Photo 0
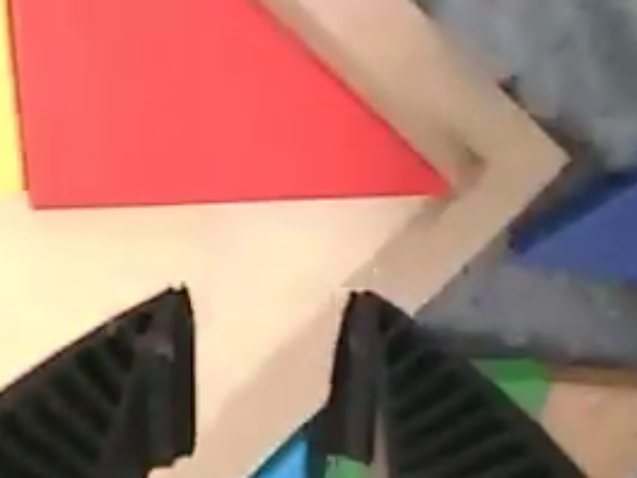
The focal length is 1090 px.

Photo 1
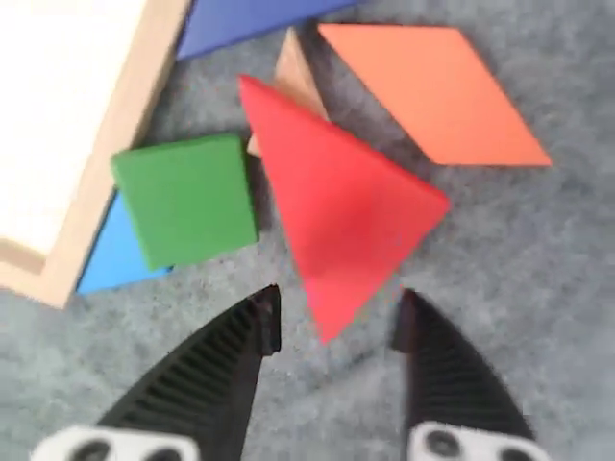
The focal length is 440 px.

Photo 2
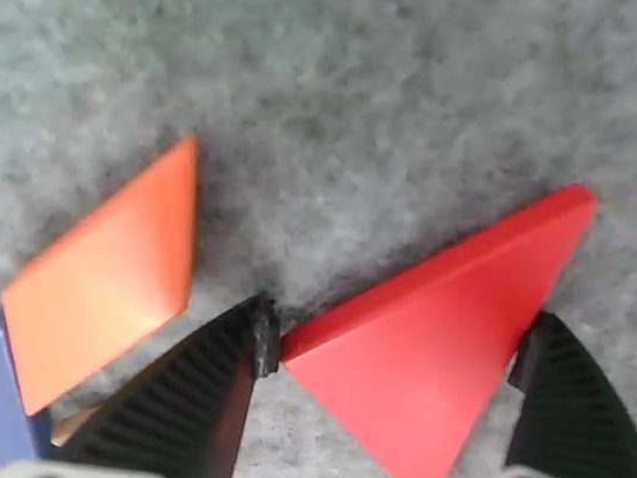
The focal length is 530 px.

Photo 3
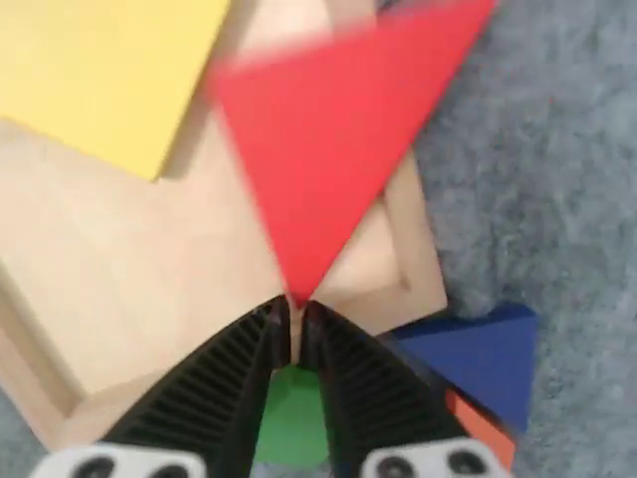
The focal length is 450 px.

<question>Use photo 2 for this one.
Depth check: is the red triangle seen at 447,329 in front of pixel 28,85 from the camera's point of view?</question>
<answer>Nope</answer>
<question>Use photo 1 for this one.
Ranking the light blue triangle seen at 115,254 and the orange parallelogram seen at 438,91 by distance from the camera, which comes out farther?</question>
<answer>The light blue triangle</answer>
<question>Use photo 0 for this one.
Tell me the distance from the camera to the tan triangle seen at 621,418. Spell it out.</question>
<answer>Eight inches</answer>
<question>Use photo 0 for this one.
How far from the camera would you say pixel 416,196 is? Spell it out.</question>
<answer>Seven inches</answer>
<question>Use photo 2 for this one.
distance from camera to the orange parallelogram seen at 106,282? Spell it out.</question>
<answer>Four inches</answer>
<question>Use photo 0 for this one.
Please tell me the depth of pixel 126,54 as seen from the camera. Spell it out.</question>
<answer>Seven inches</answer>
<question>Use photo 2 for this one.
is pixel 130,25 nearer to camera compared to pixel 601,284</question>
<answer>Yep</answer>
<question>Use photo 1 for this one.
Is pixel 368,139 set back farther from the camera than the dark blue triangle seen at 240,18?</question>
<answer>Yep</answer>
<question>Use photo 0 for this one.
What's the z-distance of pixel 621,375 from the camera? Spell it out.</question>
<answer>Eight inches</answer>
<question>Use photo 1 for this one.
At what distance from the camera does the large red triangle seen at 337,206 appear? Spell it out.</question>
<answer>Five inches</answer>
